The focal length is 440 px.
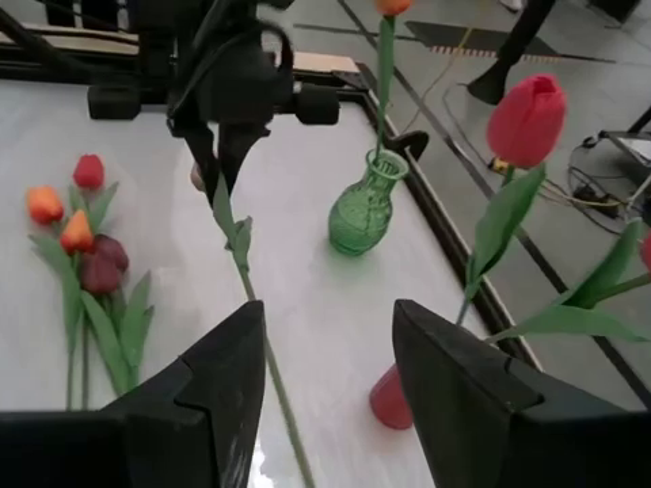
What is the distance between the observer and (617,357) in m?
1.861

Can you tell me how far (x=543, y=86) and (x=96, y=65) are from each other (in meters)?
0.684

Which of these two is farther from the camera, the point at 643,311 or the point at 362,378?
the point at 643,311

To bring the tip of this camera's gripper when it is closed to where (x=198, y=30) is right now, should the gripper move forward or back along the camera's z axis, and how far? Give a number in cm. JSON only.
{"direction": "forward", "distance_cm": 17.7}

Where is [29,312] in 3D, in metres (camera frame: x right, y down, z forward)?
(-0.289, 0.067, 0.400)

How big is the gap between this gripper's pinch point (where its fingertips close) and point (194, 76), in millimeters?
240

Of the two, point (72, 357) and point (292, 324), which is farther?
point (292, 324)

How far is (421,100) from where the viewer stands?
2889 mm

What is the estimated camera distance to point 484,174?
8.365 feet

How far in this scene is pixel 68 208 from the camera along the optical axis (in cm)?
49.0

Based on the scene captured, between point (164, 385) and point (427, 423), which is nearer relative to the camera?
point (164, 385)

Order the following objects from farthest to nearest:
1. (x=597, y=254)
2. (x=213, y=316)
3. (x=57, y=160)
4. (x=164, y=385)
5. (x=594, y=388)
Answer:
(x=597, y=254) > (x=594, y=388) > (x=57, y=160) > (x=213, y=316) > (x=164, y=385)

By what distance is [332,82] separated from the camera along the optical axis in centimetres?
83.9

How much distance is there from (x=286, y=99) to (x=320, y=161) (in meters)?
0.401

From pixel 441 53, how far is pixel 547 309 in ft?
11.902

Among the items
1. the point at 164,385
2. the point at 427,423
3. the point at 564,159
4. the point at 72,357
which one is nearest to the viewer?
the point at 164,385

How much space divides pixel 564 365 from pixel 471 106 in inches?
75.33

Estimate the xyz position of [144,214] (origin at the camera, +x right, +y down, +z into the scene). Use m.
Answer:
(-0.222, -0.036, 0.518)

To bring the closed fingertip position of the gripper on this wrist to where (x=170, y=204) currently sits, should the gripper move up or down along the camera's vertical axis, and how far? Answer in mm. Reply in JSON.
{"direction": "up", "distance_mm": 70}

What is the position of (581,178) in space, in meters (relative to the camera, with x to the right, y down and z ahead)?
(1.539, -0.398, 2.775)

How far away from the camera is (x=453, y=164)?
2526 millimetres

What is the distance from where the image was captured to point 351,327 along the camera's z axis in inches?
19.82

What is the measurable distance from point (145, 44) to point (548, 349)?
69.59 inches

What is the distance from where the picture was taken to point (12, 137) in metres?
0.535

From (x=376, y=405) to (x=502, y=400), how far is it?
40.4cm

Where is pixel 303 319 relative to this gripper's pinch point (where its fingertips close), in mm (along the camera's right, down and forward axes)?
(-27, 65, 381)

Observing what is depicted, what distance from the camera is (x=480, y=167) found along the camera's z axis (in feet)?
8.508
